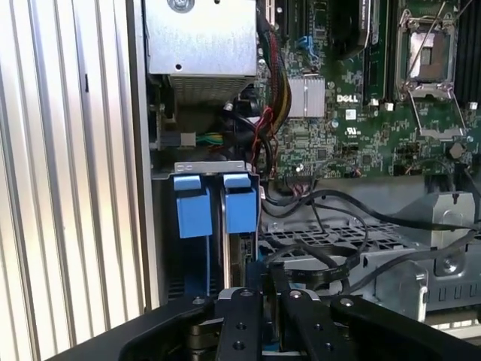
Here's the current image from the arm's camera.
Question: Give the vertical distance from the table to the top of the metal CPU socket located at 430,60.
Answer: 2.1 centimeters.

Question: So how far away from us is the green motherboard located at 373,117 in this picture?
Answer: 35.1 centimeters.

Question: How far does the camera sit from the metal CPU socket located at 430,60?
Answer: 35.2 centimeters.

